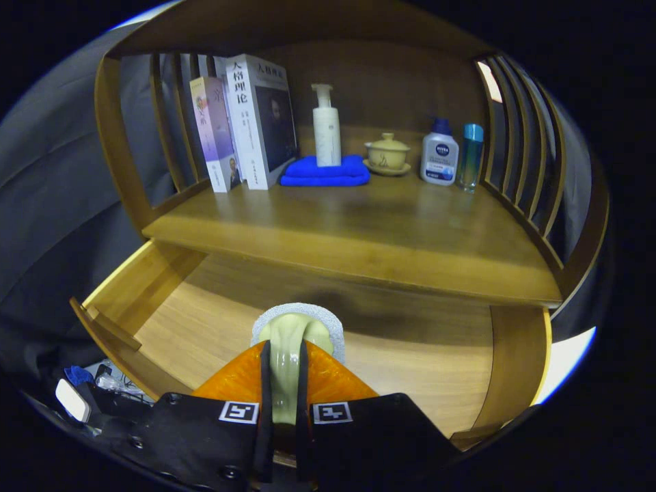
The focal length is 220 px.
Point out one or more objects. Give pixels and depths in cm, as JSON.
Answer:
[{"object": "countertop", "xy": [367, 232], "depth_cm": 22.6}, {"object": "blue cloth", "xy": [326, 171], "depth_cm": 32.9}, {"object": "pump bottle", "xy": [326, 126], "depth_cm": 32.7}, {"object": "drawer", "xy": [415, 369], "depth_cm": 19.6}, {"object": "lidded cup", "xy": [387, 154], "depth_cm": 34.5}]

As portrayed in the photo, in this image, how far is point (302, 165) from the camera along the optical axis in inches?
14.05

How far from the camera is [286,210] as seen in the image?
0.272 metres

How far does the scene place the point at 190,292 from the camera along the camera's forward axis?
0.288m

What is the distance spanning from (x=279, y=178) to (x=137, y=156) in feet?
2.183

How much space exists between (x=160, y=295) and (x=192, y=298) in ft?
0.179

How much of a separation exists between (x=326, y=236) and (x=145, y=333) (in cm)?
29.7

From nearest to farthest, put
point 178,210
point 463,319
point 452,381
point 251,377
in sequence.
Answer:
point 251,377
point 452,381
point 463,319
point 178,210

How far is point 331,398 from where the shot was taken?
0.247ft

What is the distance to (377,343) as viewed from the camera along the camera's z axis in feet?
0.746

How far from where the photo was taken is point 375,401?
6.5 cm

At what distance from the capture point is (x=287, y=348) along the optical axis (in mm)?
118

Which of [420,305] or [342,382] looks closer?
[342,382]

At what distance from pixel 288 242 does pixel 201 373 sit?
0.202 m

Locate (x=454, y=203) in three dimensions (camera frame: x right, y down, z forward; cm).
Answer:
(18.9, -7.2, 29.0)

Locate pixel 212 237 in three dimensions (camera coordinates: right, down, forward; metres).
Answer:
(-0.128, -0.012, 0.227)

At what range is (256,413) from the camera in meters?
0.054

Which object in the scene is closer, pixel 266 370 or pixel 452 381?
pixel 266 370
